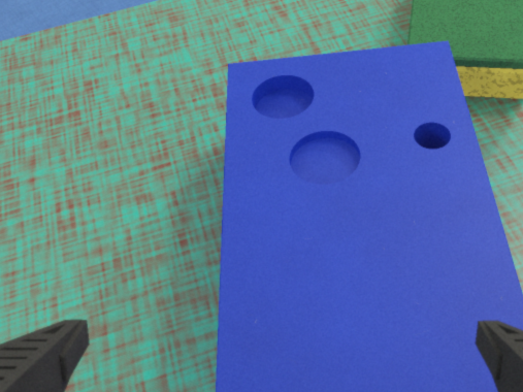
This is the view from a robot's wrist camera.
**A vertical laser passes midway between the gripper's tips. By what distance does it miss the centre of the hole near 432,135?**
approx. 11.7 cm

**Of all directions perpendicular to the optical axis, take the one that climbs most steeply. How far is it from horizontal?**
approx. 39 degrees

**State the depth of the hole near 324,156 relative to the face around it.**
approx. 0.4 cm

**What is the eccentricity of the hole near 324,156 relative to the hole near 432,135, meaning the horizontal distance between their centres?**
approx. 4.3 cm

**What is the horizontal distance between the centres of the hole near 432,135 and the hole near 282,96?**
approx. 6.6 cm

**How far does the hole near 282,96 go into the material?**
approx. 0.8 cm

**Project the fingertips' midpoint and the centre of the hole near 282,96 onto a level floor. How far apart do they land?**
approx. 13.5 cm

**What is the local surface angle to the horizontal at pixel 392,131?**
approx. 0 degrees

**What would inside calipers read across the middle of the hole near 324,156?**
approx. 2.8 cm

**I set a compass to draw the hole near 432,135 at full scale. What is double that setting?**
approx. 1.5 cm

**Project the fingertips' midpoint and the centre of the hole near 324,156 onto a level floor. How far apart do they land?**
approx. 9.9 cm

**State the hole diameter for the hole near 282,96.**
approx. 2.7 cm

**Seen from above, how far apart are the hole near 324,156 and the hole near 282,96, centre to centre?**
approx. 4.0 cm

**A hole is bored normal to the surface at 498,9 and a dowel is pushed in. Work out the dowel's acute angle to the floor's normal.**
approx. 0 degrees

